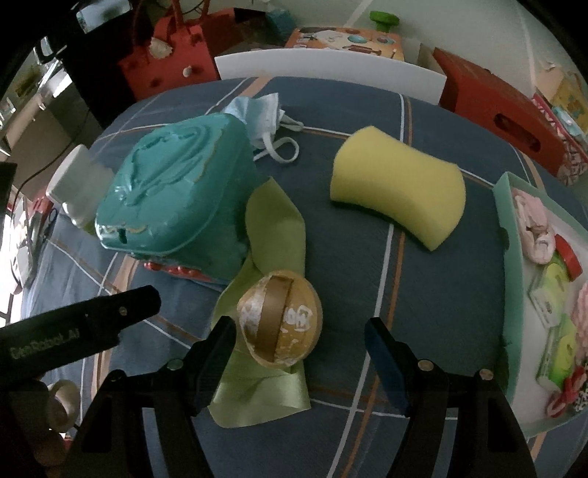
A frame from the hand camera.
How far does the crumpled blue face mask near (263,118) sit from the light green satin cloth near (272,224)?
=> About 4.6 inches, straight-line.
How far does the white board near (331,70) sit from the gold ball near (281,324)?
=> About 14.3 inches, straight-line.
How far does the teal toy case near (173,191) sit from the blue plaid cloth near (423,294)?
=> About 5.8 inches, straight-line.
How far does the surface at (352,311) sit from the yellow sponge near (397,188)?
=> About 3.2 inches, straight-line.
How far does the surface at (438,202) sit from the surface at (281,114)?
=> About 5.8 inches, straight-line.
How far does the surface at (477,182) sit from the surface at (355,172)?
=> About 5.7 inches, straight-line.
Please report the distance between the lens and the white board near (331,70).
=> 10.1 inches.
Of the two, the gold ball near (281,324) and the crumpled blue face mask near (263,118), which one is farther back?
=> The crumpled blue face mask sits farther back.
